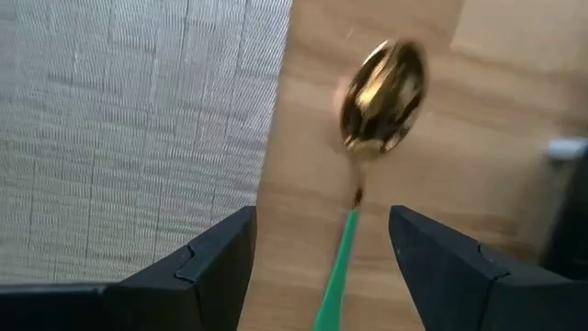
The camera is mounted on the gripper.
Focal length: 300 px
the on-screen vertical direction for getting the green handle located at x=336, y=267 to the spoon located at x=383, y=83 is up
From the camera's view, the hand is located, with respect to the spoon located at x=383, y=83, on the left.
